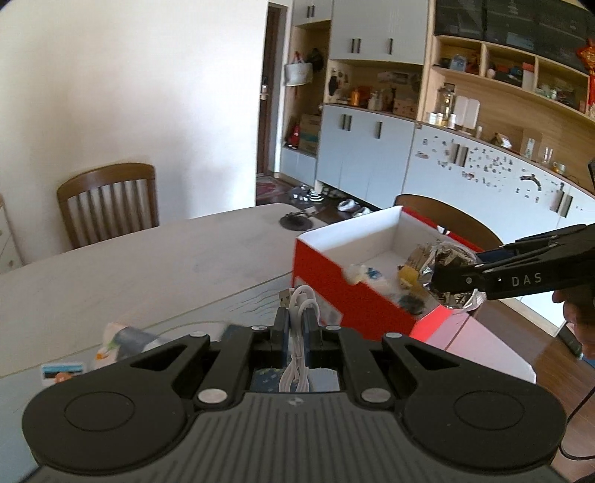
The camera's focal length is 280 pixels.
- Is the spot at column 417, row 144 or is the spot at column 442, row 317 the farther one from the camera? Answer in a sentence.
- The more distant is the spot at column 417, row 144.
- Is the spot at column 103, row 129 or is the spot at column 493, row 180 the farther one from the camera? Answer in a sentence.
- The more distant is the spot at column 493, row 180.
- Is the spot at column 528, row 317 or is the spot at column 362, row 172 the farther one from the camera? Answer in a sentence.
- The more distant is the spot at column 362, row 172.
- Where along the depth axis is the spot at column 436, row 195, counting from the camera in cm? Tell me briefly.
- Maybe 178 centimeters.
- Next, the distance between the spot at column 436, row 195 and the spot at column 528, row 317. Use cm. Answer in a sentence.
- I'd say 114 centimeters.
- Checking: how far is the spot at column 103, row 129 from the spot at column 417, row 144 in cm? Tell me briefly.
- Roughly 190 centimeters.
